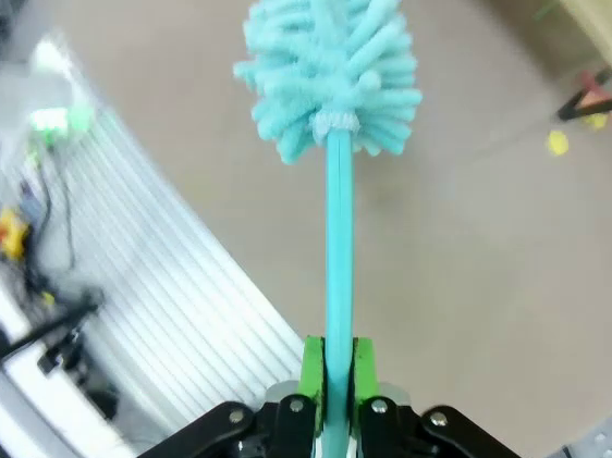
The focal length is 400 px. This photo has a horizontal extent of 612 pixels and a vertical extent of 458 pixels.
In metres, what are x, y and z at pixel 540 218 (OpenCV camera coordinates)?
(0.256, -0.014, 0.383)

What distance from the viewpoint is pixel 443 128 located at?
402 millimetres

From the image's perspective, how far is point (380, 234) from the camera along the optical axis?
0.45m

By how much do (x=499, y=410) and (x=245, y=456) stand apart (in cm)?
46.6

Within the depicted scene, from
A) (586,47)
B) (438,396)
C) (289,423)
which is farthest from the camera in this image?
(438,396)

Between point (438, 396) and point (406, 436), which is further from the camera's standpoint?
point (438, 396)

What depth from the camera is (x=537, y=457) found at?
0.43 metres

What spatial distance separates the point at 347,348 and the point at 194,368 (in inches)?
27.68

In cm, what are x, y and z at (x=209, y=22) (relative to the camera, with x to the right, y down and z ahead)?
(-11.6, -25.2, 43.1)

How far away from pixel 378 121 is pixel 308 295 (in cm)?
34.9

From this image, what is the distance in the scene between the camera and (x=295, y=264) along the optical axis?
0.47 m

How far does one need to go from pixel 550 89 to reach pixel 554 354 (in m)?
0.31

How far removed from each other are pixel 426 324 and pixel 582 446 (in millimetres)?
992

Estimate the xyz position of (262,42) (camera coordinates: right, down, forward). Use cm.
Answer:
(-1.7, -7.3, 14.3)

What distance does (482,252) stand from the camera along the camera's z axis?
41.2 cm

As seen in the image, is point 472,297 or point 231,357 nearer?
point 472,297

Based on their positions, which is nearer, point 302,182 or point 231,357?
point 302,182

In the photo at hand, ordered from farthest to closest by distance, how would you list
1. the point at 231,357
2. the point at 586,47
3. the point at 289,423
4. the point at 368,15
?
the point at 231,357, the point at 586,47, the point at 368,15, the point at 289,423

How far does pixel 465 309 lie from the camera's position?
431 mm

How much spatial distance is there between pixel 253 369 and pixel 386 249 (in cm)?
41.2

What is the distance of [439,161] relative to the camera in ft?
1.34

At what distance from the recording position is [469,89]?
385 mm

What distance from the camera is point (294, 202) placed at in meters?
0.46
